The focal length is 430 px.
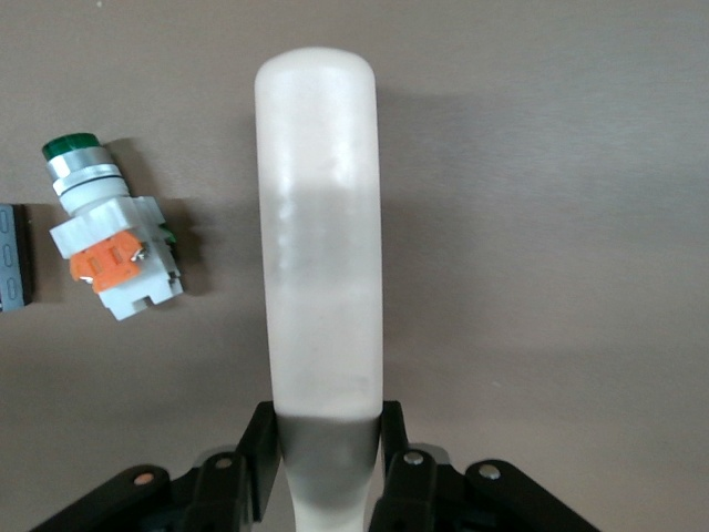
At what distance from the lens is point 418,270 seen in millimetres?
203

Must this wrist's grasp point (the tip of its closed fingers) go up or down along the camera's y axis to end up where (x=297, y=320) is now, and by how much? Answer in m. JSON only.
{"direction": "up", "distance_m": 0.043}

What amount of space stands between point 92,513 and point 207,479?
2.5 centimetres

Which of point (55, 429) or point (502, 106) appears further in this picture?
point (55, 429)

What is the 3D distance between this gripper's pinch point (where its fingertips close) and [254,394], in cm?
7.4

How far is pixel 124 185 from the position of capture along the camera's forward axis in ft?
0.655

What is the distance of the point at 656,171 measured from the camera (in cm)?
18.4

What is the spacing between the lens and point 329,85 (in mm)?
123

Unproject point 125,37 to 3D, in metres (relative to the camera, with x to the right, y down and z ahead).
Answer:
(-0.108, -0.107, 0.198)

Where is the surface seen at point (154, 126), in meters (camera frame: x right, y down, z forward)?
(-0.097, -0.068, 0.204)

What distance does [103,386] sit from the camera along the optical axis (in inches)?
9.16

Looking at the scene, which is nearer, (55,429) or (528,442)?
(528,442)

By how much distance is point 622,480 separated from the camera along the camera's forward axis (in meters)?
0.210

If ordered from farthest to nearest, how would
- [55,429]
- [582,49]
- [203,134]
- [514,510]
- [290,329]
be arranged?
1. [55,429]
2. [203,134]
3. [582,49]
4. [290,329]
5. [514,510]

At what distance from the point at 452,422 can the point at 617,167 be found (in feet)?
0.463

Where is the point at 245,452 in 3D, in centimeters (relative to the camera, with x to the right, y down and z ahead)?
(-3.2, 5.3, 12.3)

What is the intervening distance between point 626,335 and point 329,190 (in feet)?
0.527

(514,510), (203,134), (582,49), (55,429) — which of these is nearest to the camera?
(514,510)

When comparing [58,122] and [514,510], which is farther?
[58,122]

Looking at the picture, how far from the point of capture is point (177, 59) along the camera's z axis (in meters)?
0.197

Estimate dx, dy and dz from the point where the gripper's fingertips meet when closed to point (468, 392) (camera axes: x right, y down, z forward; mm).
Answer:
(65, 2, 47)

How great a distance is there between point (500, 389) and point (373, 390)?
94 mm

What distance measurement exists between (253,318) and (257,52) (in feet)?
0.411

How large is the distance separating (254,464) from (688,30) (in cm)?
22.9

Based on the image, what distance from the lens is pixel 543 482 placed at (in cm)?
21.6

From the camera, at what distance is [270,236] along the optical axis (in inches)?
5.24

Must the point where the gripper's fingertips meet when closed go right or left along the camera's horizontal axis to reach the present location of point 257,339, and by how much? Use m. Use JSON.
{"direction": "left", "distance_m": 0.040}
